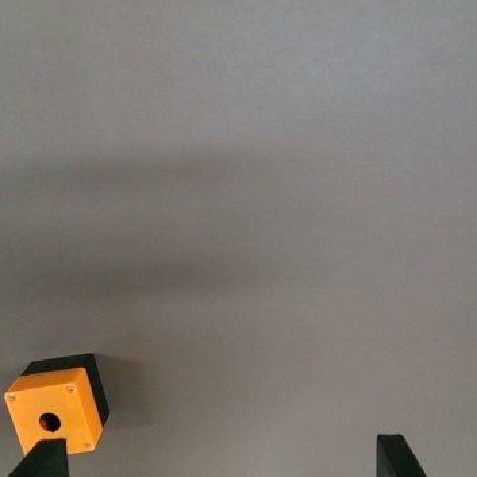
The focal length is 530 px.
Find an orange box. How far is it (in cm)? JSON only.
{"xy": [52, 403], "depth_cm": 49.9}
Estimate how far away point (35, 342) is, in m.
0.550
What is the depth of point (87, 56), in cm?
47.0
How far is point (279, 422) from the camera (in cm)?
58.3
